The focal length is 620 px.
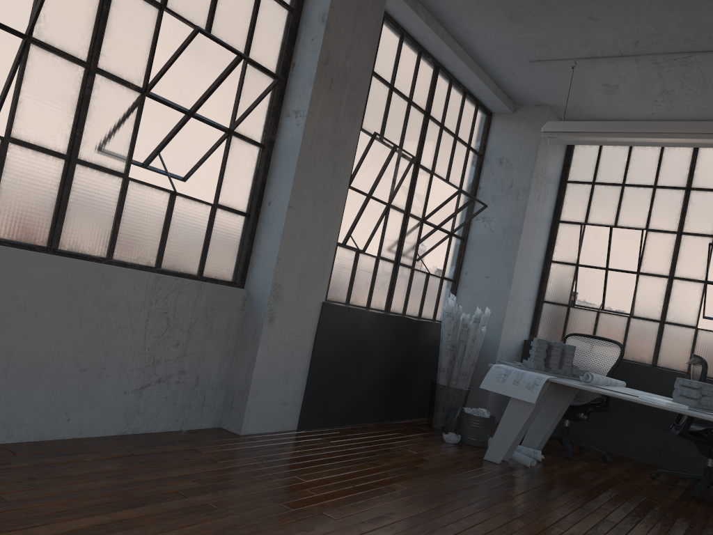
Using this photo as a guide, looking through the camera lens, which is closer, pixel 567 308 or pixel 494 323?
pixel 494 323

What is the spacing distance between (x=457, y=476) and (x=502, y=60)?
356 centimetres

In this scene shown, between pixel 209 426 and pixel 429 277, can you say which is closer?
pixel 209 426

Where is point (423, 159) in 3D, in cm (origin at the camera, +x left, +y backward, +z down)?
(-61, -557, -113)

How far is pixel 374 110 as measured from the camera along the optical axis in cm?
486

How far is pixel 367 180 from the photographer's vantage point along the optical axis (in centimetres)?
486

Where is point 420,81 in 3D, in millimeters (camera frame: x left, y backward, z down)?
(-550, -5328, -1756)

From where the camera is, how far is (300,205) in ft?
12.9

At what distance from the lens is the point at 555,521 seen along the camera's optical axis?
336cm

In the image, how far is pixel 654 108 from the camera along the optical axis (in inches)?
226

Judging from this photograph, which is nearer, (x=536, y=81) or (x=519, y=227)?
(x=536, y=81)

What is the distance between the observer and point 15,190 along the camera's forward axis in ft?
9.07

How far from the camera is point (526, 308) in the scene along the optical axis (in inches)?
259

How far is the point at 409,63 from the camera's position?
516 cm

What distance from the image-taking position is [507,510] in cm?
340

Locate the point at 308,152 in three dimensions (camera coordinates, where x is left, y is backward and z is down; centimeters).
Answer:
(30, -392, -84)

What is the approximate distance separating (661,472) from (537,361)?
1497 mm

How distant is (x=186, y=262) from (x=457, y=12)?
285 cm

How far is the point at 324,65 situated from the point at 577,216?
153 inches

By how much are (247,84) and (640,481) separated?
4181 millimetres

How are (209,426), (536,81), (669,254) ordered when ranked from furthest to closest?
(669,254) → (536,81) → (209,426)

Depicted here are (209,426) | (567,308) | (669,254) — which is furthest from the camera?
(567,308)

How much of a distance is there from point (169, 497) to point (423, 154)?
3.87 meters
